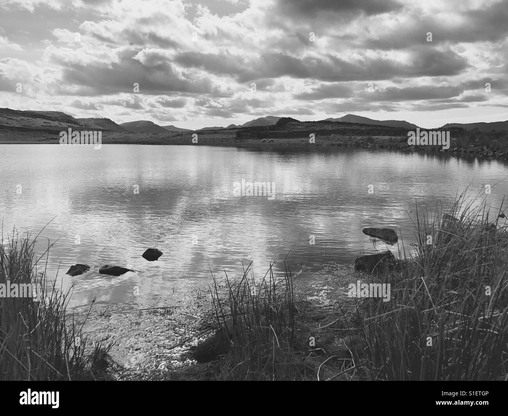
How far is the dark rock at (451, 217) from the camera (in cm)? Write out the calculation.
Edges: (443, 215), (458, 220)
Actual size ≈ 35.2 cm
Apparent size = √((458 - 443)² + (220 - 215)²) = 16 px
Focal length ≈ 400 px
Depth = focal length · actual size / apparent size = 400 · 35.2 / 16 = 880.0 cm
